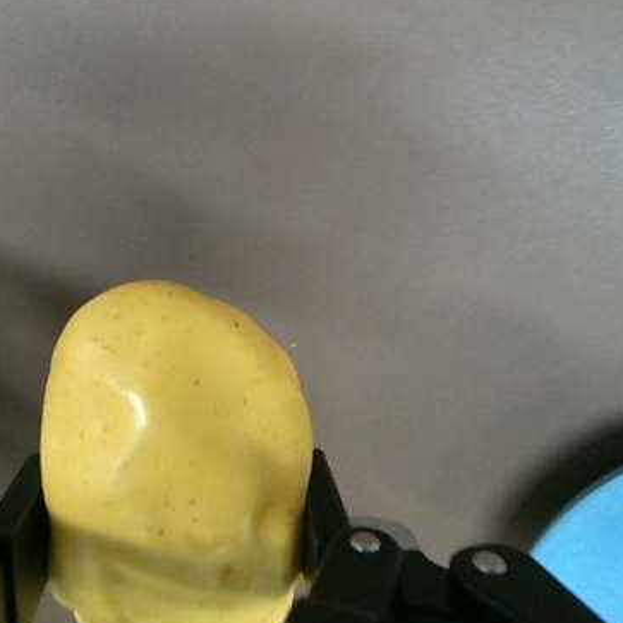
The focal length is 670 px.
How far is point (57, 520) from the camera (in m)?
0.133
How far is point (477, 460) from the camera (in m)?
0.277
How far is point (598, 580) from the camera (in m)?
0.266
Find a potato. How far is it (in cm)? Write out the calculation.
Location: (175, 426)
Endpoints: (42, 465), (309, 465)
Apparent size = 309 - 42 = 267 px
Physical size ~ 5.4 cm
Distance = focal length * physical size / apparent size = 670 * 5.4 / 267 = 13.6 cm
